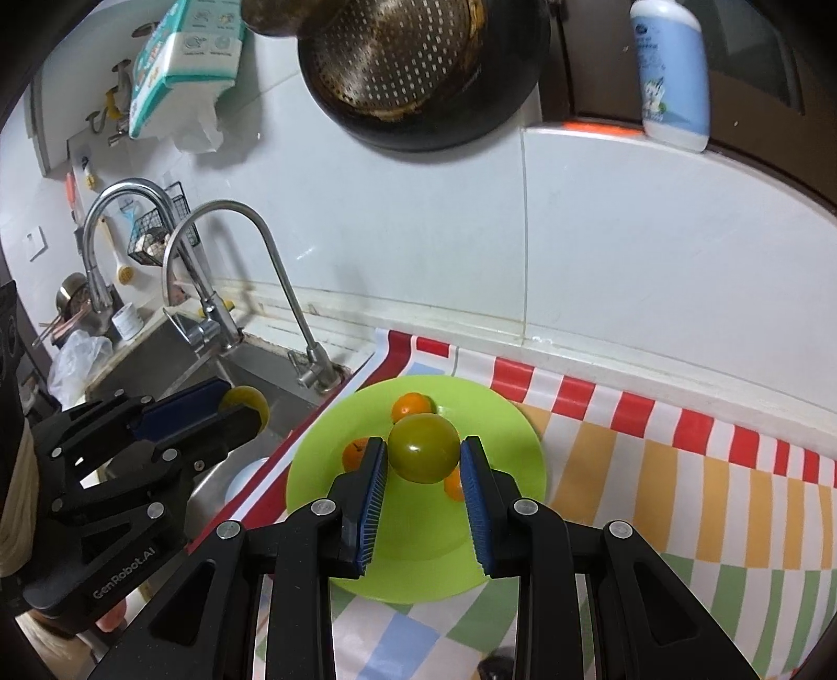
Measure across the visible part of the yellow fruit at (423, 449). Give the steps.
True size ≈ 2.7 cm
Opposite edges: (423, 413), (423, 483)
Size in the image = 483 − 413 = 70 px
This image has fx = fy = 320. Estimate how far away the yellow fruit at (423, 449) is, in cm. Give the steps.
Depth = focal length × true size / size in the image = 320 × 2.7 / 70 = 12.3 cm
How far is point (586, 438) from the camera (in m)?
0.27
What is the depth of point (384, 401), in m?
0.32
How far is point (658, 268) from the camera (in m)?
0.20
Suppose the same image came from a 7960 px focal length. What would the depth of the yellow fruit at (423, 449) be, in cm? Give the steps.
Depth = focal length × true size / size in the image = 7960 × 2.7 / 70 = 307.0 cm
